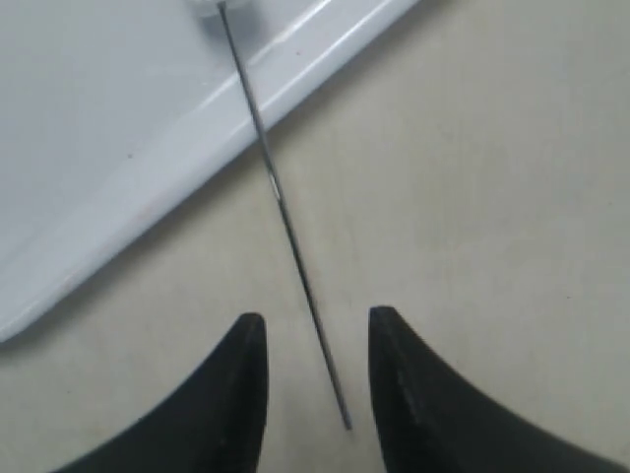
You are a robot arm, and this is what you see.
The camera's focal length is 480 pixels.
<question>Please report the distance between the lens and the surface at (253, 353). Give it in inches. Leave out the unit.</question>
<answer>3.8</answer>
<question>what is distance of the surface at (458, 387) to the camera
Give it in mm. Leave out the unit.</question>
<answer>80</answer>
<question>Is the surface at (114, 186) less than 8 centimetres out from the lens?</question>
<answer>no</answer>
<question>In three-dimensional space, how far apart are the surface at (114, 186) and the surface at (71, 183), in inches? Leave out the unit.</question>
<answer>0.5</answer>
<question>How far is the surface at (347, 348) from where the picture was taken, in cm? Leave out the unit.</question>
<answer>17.3</answer>
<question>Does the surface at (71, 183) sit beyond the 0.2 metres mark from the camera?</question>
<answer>no</answer>
